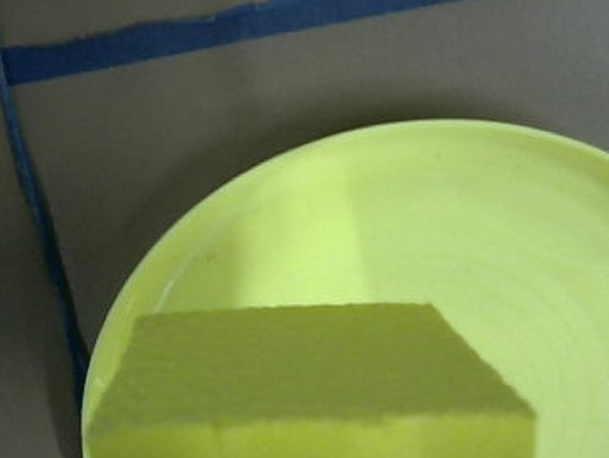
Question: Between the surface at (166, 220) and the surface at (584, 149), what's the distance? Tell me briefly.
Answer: About 120mm.

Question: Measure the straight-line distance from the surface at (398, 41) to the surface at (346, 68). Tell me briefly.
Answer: Best guess: 16mm.

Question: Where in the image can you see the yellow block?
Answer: (314, 440)

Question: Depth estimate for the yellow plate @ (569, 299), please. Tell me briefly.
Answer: Roughly 244mm.

